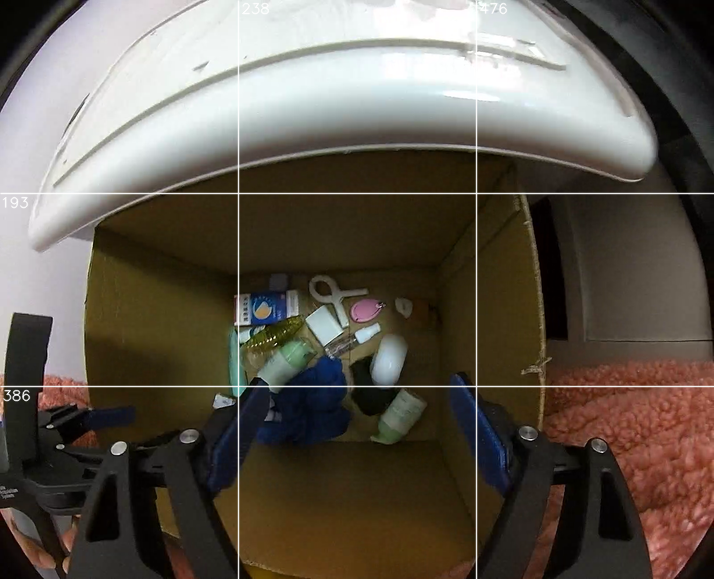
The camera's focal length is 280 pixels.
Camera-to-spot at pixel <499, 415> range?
7.9 cm
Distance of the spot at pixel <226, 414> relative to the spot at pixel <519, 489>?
8.7 cm
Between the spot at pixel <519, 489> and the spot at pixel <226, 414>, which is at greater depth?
the spot at pixel <226, 414>
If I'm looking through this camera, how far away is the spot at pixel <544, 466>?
5.0 cm
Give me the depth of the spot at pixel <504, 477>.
5.6 cm
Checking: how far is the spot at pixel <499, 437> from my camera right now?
6.8 cm
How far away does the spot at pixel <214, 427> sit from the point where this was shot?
7.1 cm
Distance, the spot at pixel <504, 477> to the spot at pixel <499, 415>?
2.6 cm
